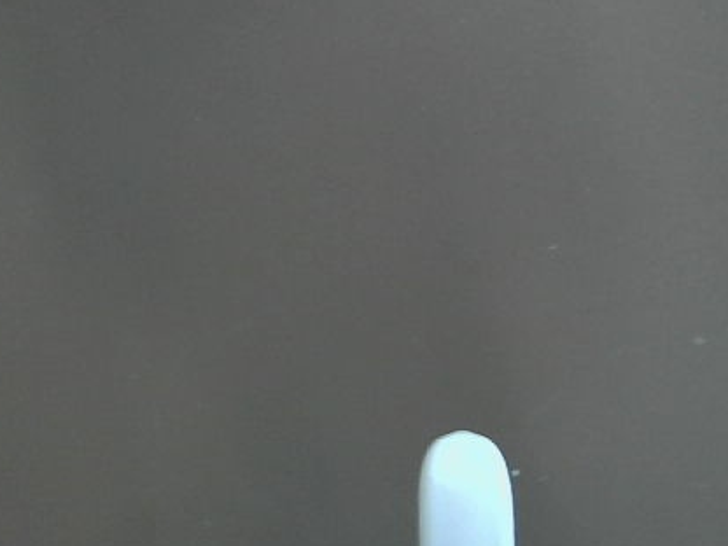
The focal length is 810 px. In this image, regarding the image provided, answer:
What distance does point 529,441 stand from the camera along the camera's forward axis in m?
0.28

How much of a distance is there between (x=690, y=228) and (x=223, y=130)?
17.0cm

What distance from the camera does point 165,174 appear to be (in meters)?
0.31

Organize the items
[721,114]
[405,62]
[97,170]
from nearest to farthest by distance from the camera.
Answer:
[721,114] → [405,62] → [97,170]

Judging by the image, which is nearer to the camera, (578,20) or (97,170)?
(578,20)

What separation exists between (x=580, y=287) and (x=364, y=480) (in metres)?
0.10

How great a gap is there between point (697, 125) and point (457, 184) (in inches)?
3.30

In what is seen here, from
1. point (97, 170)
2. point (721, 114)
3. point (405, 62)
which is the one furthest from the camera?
point (97, 170)

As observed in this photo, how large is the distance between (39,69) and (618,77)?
8.68 inches

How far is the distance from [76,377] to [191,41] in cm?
13.4

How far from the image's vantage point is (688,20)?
268 mm

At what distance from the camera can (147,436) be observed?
30.7cm

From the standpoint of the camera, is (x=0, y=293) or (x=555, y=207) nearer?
(x=555, y=207)

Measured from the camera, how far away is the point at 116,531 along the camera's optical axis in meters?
0.31

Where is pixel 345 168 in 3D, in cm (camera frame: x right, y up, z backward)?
(-0.7, 3.8, -29.2)

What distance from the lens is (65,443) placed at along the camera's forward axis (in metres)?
0.31

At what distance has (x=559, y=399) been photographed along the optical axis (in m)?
0.28

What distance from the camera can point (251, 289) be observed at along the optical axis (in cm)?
29.9

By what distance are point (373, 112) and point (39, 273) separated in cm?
14.3

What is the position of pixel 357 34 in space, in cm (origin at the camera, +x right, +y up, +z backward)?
(-0.2, 8.8, -29.2)

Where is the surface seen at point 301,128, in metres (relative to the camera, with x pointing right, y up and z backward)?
(-0.023, 0.053, -0.296)

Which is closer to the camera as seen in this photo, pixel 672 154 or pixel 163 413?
pixel 672 154

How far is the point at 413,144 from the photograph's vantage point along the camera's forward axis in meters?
0.29
